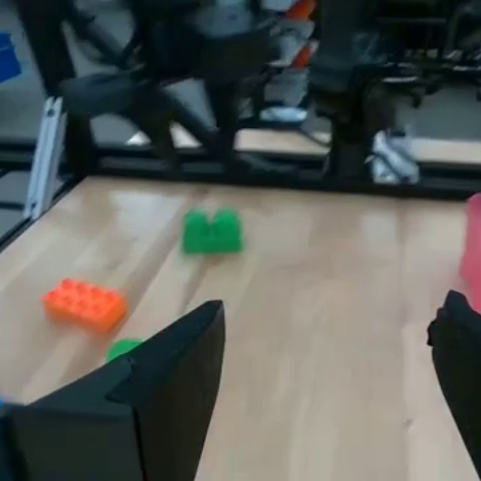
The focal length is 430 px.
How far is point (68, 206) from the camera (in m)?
0.519
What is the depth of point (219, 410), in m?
0.294
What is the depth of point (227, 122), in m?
0.387
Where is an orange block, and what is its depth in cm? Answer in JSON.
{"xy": [80, 302], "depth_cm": 35.6}
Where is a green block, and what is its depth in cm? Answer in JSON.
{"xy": [210, 238], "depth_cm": 42.8}
